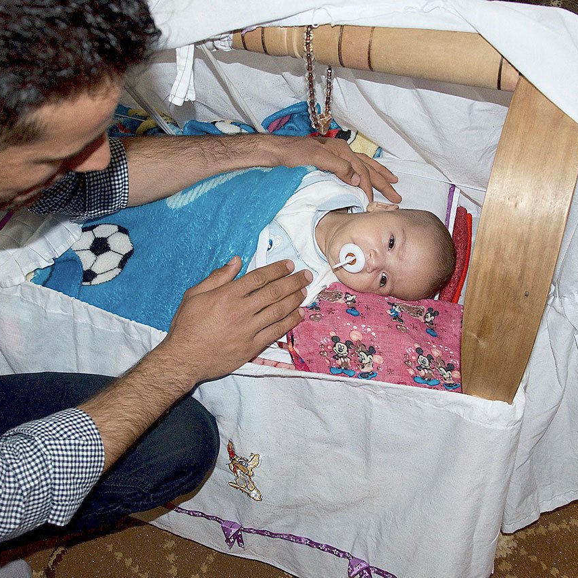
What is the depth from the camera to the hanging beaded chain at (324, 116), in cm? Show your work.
Opposite edges: (313, 26), (321, 136)
Physical size across the view ≈ 18.2 cm
Size in pixels = sqrt((321 - 313)^2 + (136 - 26)^2) = 110 px
Focal length ≈ 740 px
Distance from the camera = focal length * physical size / size in pixels = 740 * 18.2 / 110 = 122.4 cm
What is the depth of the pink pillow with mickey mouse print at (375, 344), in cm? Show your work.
Opposite edges: (286, 335), (460, 359)
Physical size across the view ≈ 27.2 cm
Size in pixels = sqrt((460 - 286)^2 + (359 - 335)^2) = 176 px
Distance from the camera = focal length * physical size / size in pixels = 740 * 27.2 / 176 = 114.4 cm
